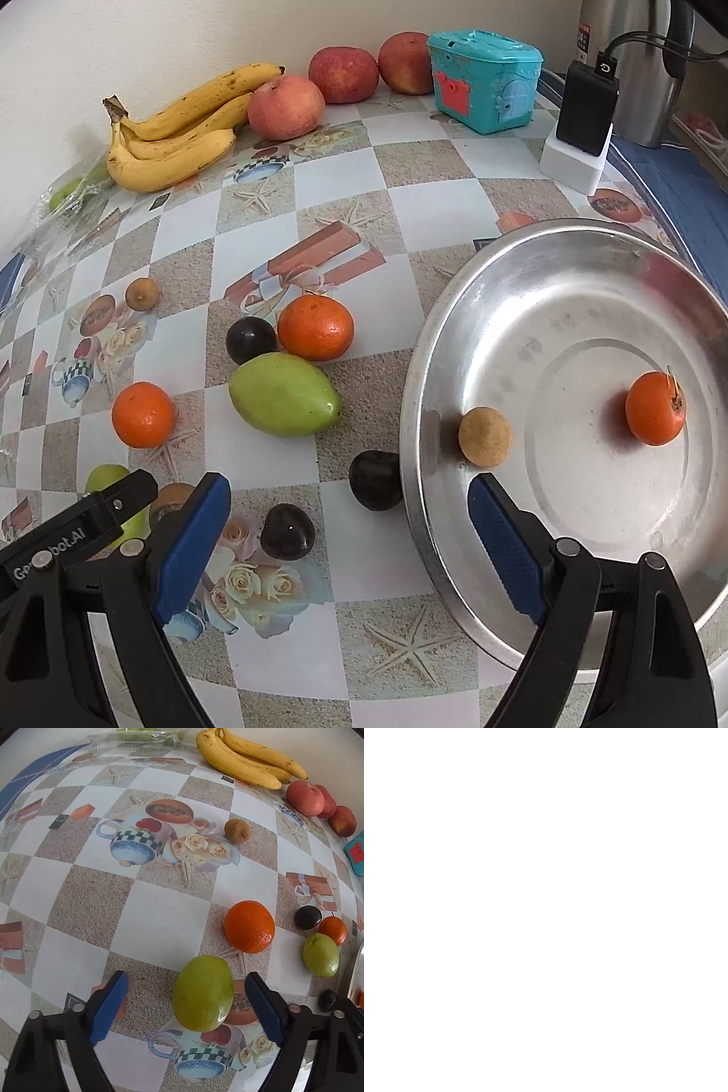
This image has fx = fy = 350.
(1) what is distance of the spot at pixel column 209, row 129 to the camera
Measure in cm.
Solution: about 26.7 centimeters
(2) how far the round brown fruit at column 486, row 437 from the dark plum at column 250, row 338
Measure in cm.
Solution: about 12.3 centimeters
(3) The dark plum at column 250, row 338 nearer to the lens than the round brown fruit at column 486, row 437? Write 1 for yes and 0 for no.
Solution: 0
